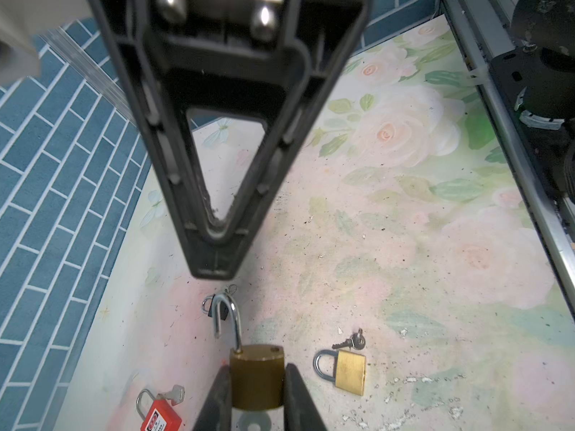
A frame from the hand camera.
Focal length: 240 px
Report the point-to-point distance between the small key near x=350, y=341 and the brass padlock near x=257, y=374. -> 21.7cm
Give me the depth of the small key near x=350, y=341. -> 26.8cm
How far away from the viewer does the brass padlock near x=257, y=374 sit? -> 8.2cm
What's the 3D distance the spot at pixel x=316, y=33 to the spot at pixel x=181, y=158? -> 4.5cm
